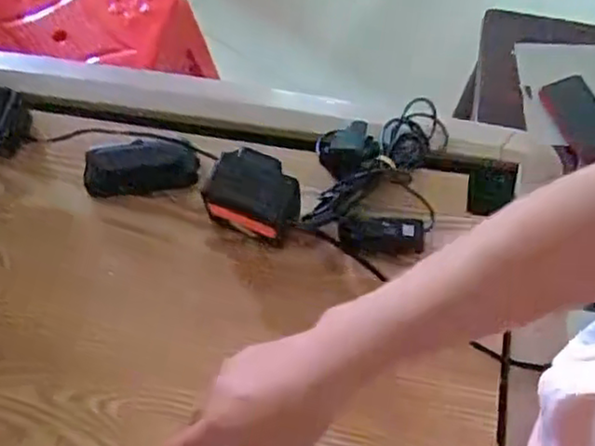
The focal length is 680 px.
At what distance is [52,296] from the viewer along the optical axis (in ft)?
2.041

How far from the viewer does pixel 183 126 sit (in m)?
0.695

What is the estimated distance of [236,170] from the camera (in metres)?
0.602

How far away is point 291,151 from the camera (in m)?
0.673

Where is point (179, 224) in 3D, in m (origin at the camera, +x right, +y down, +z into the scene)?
(-0.111, 0.002, 0.636)

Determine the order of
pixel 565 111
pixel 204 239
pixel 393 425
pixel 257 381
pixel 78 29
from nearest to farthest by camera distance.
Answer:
1. pixel 257 381
2. pixel 393 425
3. pixel 204 239
4. pixel 78 29
5. pixel 565 111

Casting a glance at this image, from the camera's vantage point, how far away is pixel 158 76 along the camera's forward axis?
717 mm

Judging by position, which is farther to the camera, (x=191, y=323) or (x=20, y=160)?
(x=20, y=160)

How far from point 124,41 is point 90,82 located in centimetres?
25.5

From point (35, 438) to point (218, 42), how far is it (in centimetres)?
158.9

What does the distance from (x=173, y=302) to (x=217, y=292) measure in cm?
4.1

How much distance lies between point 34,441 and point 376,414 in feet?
0.948

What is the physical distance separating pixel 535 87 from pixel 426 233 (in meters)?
0.584

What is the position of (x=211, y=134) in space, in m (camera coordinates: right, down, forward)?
(-0.088, -0.090, 0.698)

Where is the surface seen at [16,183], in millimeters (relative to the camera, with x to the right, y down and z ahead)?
(-278, -39, 668)

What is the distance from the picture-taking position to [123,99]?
0.714 metres

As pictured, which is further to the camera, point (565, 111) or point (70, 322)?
point (565, 111)

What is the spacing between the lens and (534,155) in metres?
0.683

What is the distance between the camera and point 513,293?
0.408 meters

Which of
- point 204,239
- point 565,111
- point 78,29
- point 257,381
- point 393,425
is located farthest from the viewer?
point 565,111

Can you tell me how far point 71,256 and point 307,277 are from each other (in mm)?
226

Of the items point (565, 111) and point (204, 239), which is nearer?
point (204, 239)

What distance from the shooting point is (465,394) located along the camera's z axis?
1.886 ft
